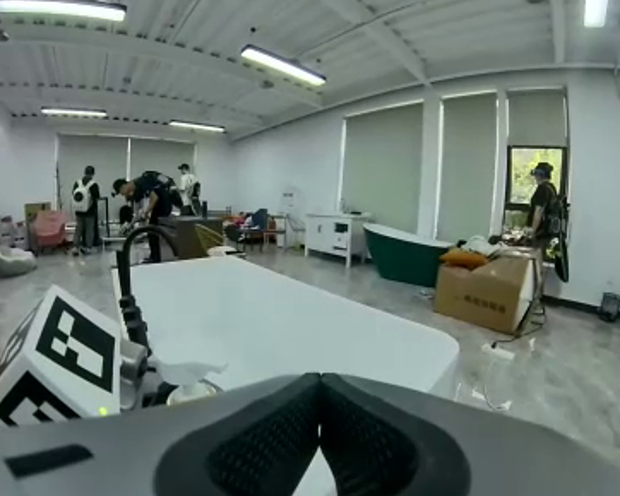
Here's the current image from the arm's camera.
Let me know the depth of the bathtub located at (405, 257). Use cm.
297
What's the camera depth reading for the spot at pixel (461, 161), in cm?
298
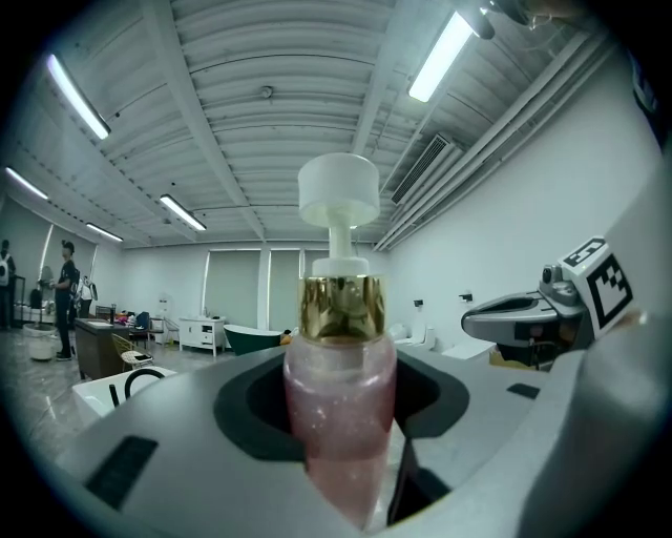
Let me know the depth of the spot at pixel (267, 202). Use cm.
256
What's the camera depth reading for the spot at pixel (433, 289), in cm?
255
